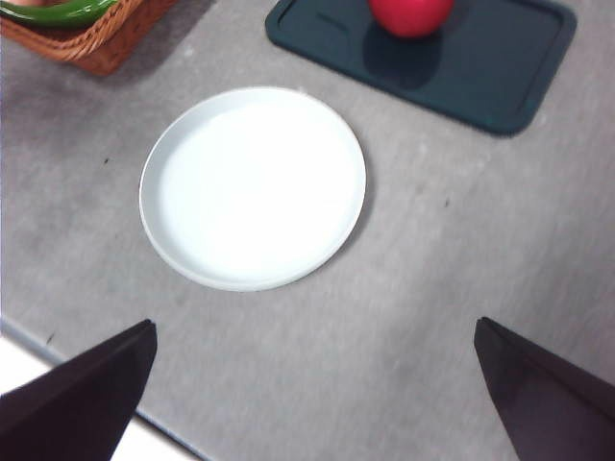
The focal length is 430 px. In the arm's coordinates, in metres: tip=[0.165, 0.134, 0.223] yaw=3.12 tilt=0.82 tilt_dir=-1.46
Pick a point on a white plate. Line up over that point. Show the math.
White plate: at (252, 187)
Going straight down, the gripper lands at: (351, 392)
Offset right in the image ≈ -0.078 m
Offset up in the image ≈ 0.160 m
Image right, in the arm's axes = (cos(yaw), sin(yaw)) = (cos(3.12), sin(3.12)) = (-1.000, 0.022)
Image up, in the arm's axes = (-sin(yaw), cos(yaw)) = (-0.022, -1.000)
Move = offset right · image right + offset up · image up = -0.078 · (-1.000, 0.022) + 0.160 · (-0.022, -1.000) = (0.074, -0.162) m
Goal = tip + move = (0.165, 0.134) + (0.074, -0.162) = (0.239, -0.028) m
Length of the move = √(0.074² + (-0.162)²) = 0.178 m
Lined up before moving (within 0.02 m)? 0.178 ≥ 0.02, so no
